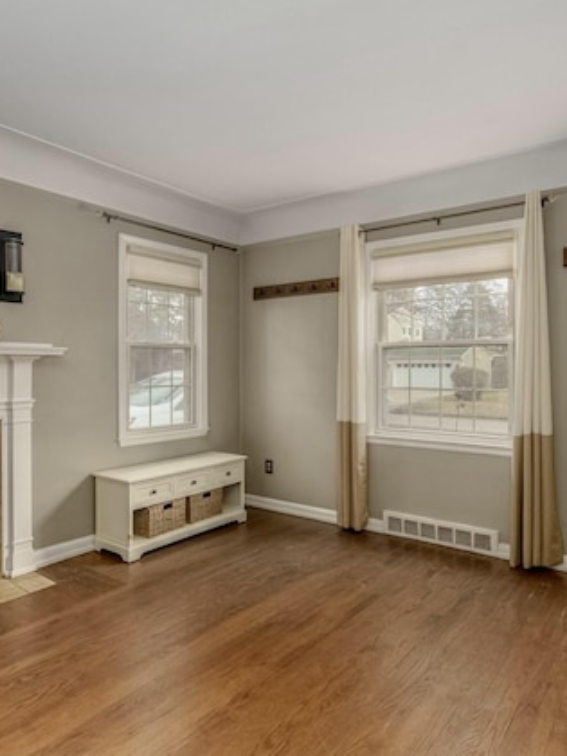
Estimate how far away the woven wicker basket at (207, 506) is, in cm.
423.0
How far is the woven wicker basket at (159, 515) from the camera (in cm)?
381.4
